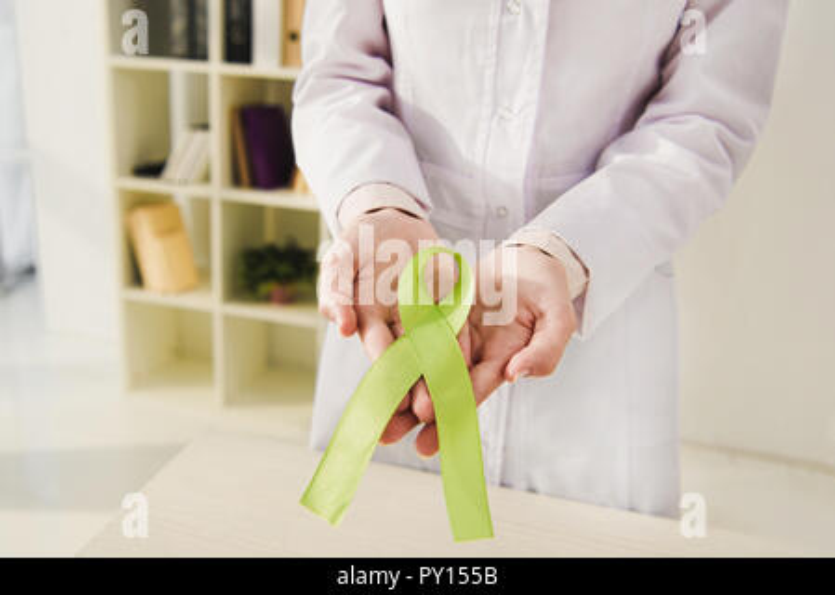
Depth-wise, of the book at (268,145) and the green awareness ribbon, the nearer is the green awareness ribbon.
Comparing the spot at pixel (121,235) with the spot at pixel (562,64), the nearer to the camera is the spot at pixel (562,64).
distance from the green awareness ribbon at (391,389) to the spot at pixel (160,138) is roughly 7 feet
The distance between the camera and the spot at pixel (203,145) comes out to 9 feet.
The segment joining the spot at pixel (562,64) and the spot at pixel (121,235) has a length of 6 feet.
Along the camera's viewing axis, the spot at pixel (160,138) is 9 feet out.
